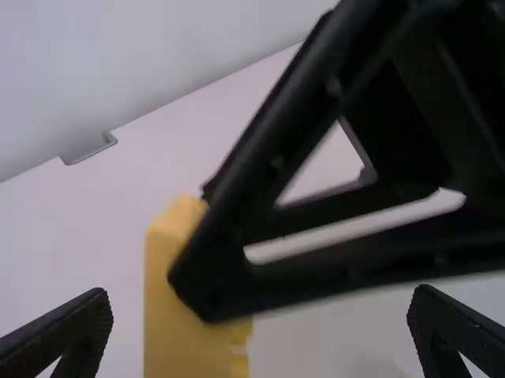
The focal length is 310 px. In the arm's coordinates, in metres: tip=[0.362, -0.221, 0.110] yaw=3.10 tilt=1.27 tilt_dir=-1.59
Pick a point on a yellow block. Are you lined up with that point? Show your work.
Yellow block: pixel (177, 302)
Where the gripper would land if lowered straight down: (260, 303)
Error right in the image ≈ -0.015 m
Error up in the image ≈ -0.015 m
Image right, in the arm's axes = (cos(yaw), sin(yaw)) = (cos(3.10), sin(3.10)) = (-0.999, 0.042)
Image up, in the arm's axes = (-sin(yaw), cos(yaw)) = (-0.042, -0.999)
Move = error right × image right + error up × image up = -0.015 × (-0.999, 0.042) + (-0.015) × (-0.042, -0.999) = (0.016, 0.014) m
Target = tip + move = (0.362, -0.221) + (0.016, 0.014) = (0.378, -0.207) m
Distance to move = √(0.016² + 0.014²) = 0.021 m
Lined up (within 0.02 m)? 0.021 ≥ 0.02, so no
